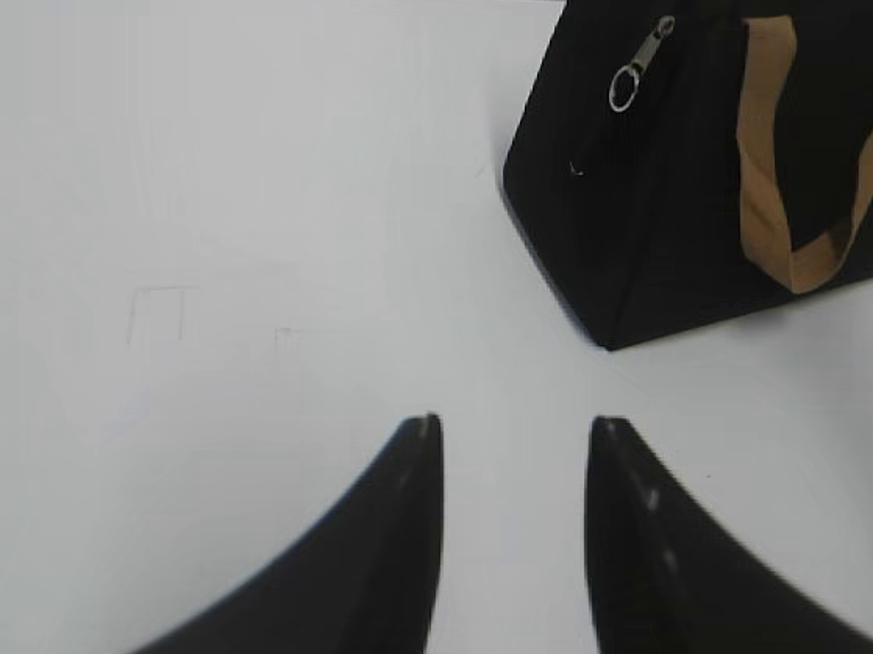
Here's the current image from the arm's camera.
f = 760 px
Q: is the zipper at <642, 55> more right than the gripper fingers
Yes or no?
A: Yes.
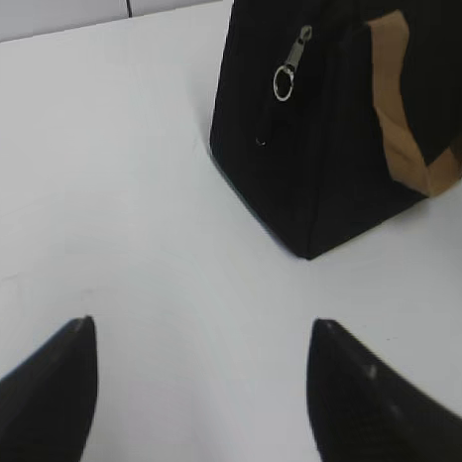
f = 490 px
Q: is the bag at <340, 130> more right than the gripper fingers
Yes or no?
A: Yes.
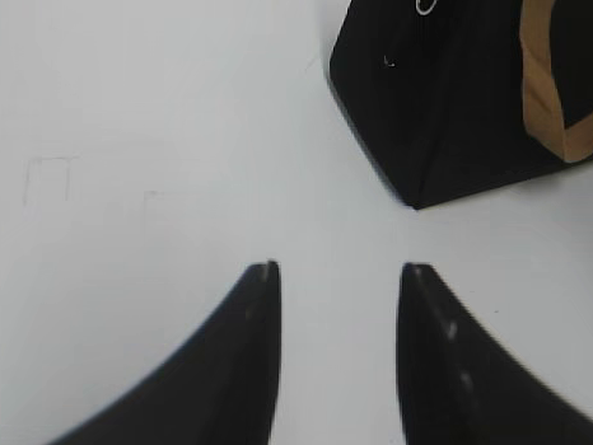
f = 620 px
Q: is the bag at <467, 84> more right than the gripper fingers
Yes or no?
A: Yes.
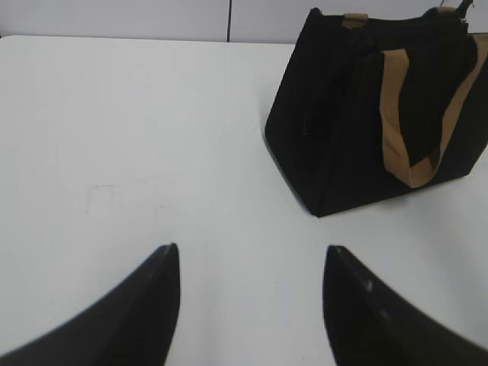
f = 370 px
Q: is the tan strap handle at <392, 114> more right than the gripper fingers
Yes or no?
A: Yes.
